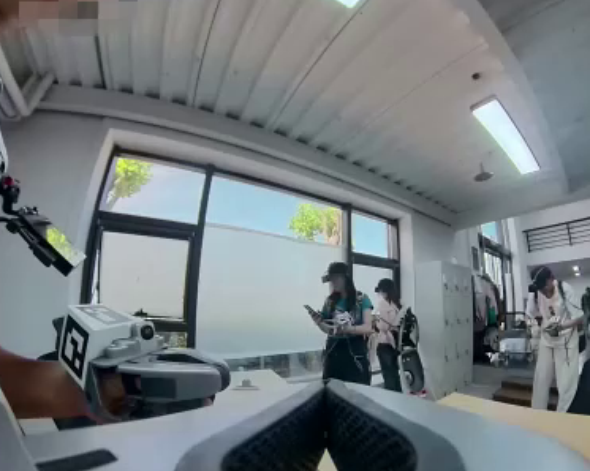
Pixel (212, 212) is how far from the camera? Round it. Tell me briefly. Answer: By my estimate, pixel (212, 212) is 2.3 metres from the camera.
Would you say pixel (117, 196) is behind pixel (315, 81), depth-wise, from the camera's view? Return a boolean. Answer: True
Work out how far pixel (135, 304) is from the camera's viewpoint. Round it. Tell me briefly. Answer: The camera's distance to pixel (135, 304) comes out to 1.8 metres.
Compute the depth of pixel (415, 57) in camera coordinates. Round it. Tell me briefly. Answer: In camera coordinates, pixel (415, 57) has a depth of 1.3 metres.
